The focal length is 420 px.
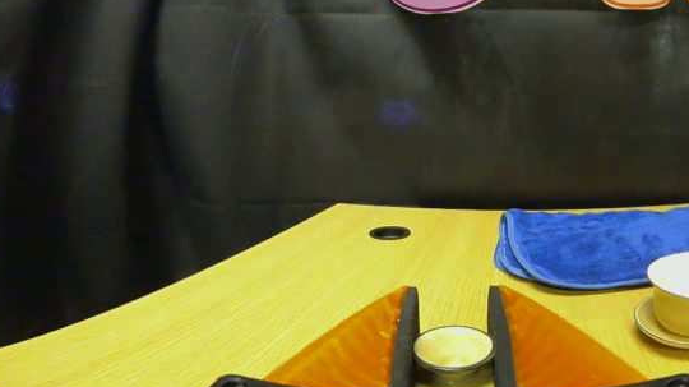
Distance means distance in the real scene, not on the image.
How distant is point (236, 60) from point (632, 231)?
1.975 ft

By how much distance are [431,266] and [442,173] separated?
0.26m

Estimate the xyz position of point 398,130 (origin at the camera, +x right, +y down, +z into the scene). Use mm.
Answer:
(84, -111, 629)

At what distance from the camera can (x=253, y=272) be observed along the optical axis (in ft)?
1.33

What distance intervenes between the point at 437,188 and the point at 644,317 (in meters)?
0.44

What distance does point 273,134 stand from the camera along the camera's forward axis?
66.3cm

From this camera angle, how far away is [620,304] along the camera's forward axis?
0.26 m

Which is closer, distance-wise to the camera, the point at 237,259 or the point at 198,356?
the point at 198,356

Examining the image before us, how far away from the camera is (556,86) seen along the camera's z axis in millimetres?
499

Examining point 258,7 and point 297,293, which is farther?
point 258,7

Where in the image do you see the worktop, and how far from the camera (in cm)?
(251, 309), 32.4 cm

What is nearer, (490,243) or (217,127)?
(490,243)

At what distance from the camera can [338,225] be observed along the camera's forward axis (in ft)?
1.90

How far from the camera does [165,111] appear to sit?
577 millimetres

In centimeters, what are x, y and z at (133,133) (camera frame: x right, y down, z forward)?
(-32.7, -8.1, 56.1)

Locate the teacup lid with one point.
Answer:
[453, 350]

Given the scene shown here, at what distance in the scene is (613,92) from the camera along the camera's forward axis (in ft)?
1.52

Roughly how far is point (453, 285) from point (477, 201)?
29.3 cm

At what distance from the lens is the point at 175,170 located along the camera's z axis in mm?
618
